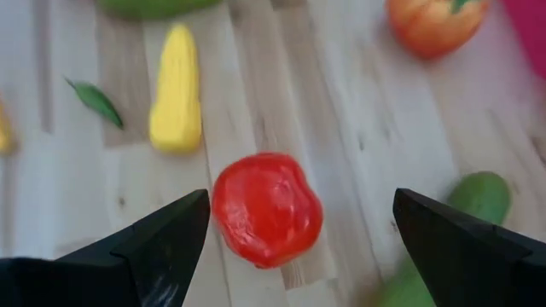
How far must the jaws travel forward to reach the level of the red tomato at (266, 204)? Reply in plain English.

Looks like 6.1cm.

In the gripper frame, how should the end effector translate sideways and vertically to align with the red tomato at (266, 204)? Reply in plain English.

It's 1.8cm left and 3.7cm down in the gripper's frame.

